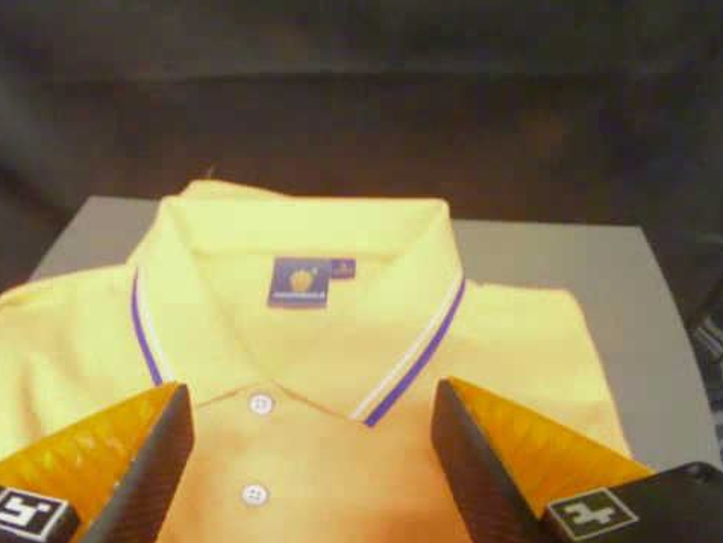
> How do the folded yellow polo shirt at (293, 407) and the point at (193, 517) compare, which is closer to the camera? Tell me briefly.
Should be the point at (193, 517).
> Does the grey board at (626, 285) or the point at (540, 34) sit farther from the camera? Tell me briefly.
The point at (540, 34) lies farther out.
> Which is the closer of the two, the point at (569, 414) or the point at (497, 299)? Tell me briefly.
The point at (569, 414), by the look of it.
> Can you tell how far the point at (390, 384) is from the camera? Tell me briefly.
Depth: 19 cm.
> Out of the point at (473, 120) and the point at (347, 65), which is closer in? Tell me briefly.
Pretty sure it's the point at (347, 65).
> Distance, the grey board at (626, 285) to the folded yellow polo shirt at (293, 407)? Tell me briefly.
Best guess: 20 cm.
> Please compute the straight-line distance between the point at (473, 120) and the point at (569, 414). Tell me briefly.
About 49 cm, straight-line.
